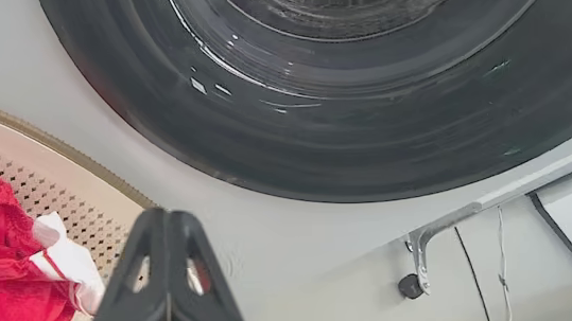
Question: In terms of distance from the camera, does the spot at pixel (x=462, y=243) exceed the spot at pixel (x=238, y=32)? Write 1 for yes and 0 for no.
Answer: 1

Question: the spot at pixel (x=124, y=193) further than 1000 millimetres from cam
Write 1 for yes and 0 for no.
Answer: 0

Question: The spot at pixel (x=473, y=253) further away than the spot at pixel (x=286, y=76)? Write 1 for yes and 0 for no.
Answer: 1

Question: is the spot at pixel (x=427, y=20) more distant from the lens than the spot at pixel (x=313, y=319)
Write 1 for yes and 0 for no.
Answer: 0

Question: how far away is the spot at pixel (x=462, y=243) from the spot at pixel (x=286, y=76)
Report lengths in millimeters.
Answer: 1526

